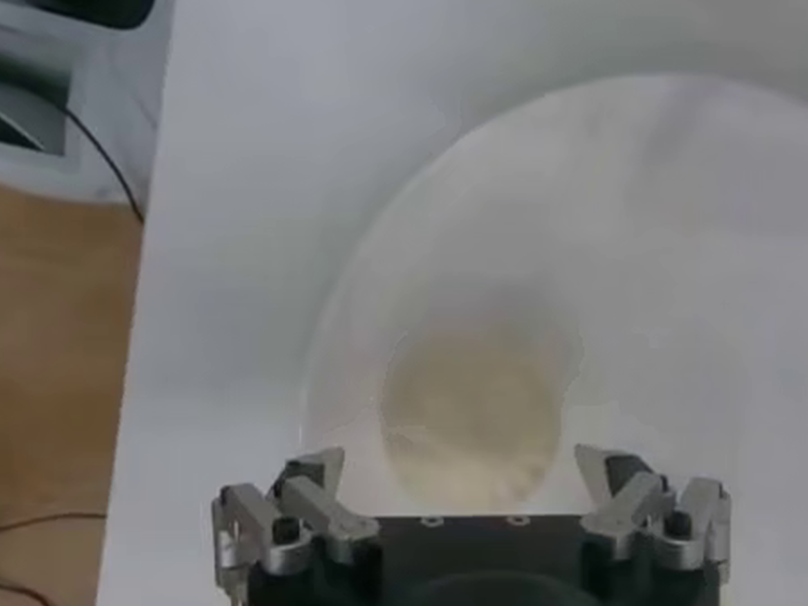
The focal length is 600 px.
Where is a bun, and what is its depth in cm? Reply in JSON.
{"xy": [471, 406], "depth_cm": 26.7}
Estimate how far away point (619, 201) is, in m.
0.263
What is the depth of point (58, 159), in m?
0.764
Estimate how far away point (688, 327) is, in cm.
27.1
